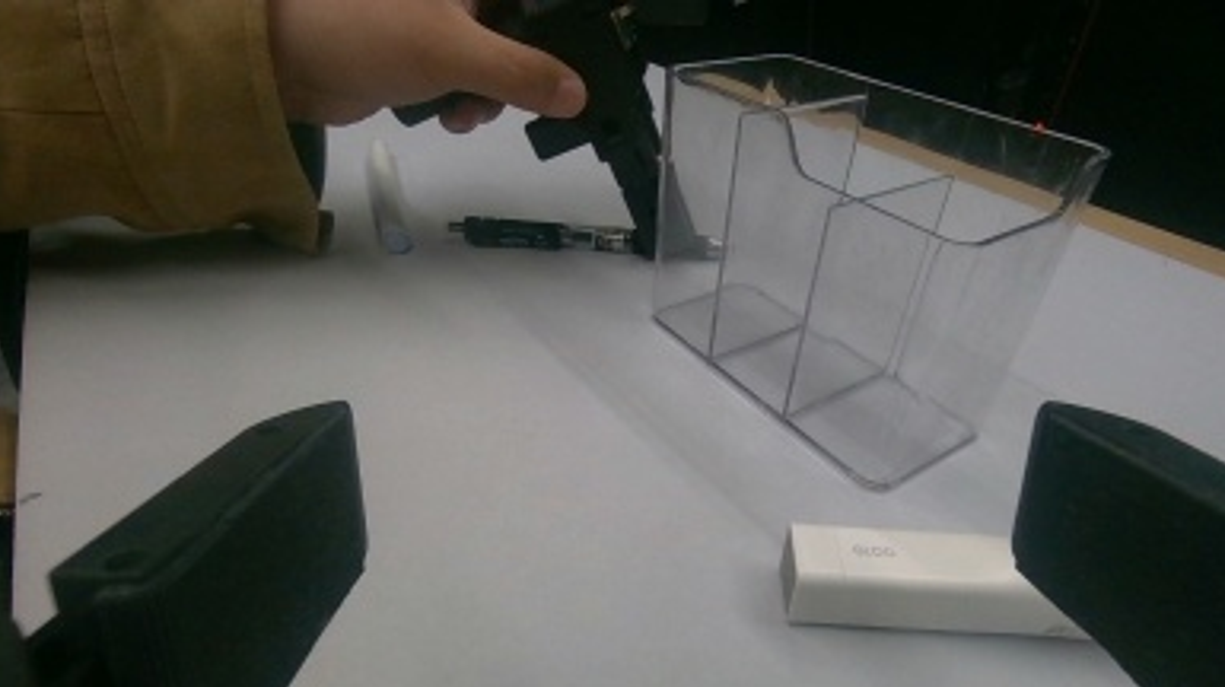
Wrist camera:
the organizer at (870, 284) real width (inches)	5.1
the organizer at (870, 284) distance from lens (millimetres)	192
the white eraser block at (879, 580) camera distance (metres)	0.168
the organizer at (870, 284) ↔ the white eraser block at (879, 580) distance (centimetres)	7.9
